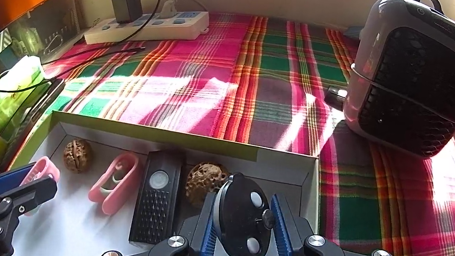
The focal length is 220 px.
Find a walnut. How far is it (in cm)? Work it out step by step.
Location: (205, 177)
Opposite edges: (187, 196), (219, 164)
Size in the image = √((219 − 187)² + (196 − 164)²) = 45 px
Physical size ≈ 2.8 cm
Depth = focal length × physical size ÷ size in the image = 220 × 2.8 ÷ 45 = 13.7 cm
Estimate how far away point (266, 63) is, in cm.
26.6
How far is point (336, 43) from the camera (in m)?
0.328
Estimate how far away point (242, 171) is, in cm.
15.3
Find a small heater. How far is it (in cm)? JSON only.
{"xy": [418, 69], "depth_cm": 11.3}
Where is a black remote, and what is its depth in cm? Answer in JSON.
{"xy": [152, 224], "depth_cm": 11.1}
